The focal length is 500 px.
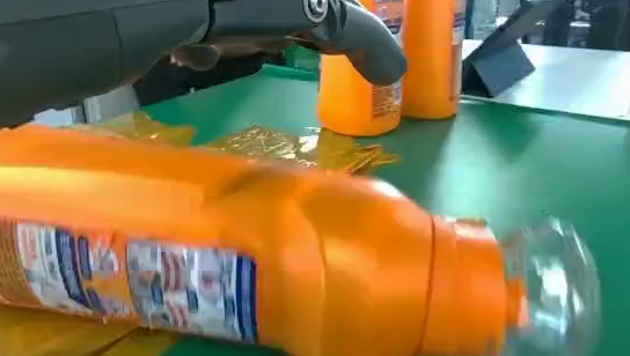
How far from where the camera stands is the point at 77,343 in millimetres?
215

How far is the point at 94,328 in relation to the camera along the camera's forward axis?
0.738 ft

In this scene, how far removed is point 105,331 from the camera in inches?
8.78

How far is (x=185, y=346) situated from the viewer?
8.60 inches

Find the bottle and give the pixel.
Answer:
(251, 262)
